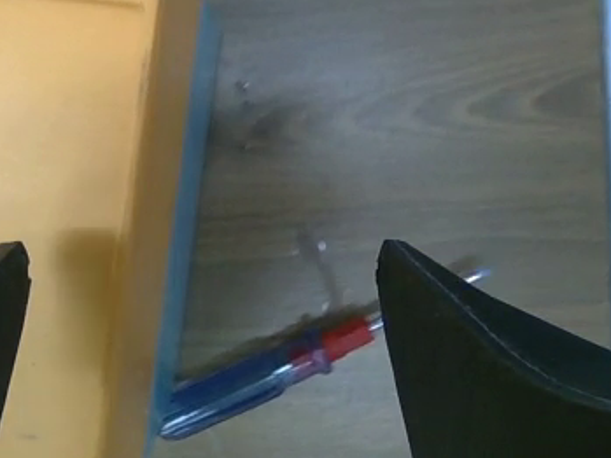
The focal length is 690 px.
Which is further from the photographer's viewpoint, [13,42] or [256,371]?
[256,371]

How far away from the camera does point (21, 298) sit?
141 millimetres

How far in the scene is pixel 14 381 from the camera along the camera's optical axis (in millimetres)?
163

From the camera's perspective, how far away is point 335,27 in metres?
0.293

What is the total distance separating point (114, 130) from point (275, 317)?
0.567 feet

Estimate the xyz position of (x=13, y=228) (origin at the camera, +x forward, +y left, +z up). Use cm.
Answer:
(15.6, 6.9, 0.0)

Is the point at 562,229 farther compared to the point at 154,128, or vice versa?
the point at 562,229

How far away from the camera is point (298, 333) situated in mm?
314

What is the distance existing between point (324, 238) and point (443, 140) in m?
0.067

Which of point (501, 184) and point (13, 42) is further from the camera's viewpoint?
point (501, 184)

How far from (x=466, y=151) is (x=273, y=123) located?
84 millimetres

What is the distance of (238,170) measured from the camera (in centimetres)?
30.1

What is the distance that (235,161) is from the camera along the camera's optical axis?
30.1cm

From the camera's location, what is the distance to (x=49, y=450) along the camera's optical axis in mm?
166

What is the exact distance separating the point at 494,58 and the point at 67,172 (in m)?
0.207

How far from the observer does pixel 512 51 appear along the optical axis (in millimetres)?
298

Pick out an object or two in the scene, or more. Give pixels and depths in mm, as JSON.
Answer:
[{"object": "blue-and-red screwdriver", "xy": [277, 374], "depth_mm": 307}]

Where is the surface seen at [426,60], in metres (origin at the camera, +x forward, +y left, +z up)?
(0.297, -0.051, 0.073)
